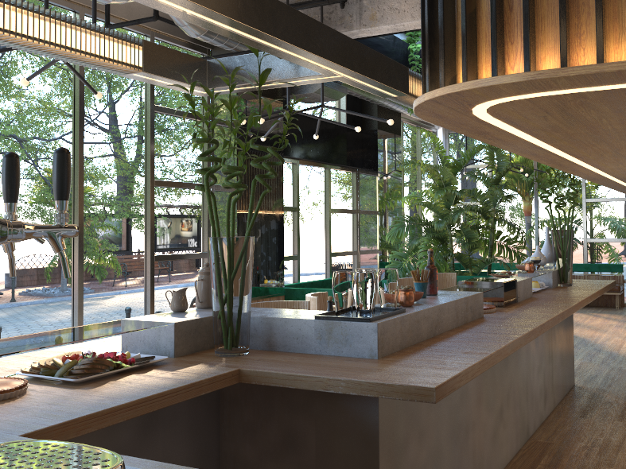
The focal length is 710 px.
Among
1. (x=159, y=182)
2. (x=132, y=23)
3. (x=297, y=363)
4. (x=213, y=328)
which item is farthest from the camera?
(x=159, y=182)

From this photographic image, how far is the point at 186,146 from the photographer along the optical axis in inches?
324

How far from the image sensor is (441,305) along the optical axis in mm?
3664

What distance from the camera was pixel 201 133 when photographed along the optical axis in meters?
3.25

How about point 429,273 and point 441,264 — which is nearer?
point 429,273

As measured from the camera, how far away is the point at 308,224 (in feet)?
34.9

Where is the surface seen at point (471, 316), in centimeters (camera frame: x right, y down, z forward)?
(93, 48, 411)

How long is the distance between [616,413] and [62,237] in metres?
5.89

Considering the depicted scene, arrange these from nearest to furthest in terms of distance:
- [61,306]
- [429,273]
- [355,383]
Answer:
1. [355,383]
2. [429,273]
3. [61,306]

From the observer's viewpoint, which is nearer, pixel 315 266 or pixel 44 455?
pixel 44 455

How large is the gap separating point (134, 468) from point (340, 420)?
6.39ft

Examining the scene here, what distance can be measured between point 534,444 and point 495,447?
82 cm

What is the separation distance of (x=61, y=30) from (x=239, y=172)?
90 centimetres

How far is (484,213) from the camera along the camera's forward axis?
11.4m

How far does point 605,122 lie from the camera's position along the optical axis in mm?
2863

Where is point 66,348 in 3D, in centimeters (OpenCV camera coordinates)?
(-102, 47, 300)

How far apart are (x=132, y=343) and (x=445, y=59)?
1888mm

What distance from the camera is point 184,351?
317 centimetres

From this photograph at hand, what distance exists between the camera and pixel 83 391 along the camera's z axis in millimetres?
2497

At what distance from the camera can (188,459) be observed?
320cm

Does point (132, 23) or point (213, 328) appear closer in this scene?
point (213, 328)

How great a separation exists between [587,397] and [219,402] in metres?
4.43

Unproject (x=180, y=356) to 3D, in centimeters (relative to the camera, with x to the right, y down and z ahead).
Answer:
(-57, 53, 314)
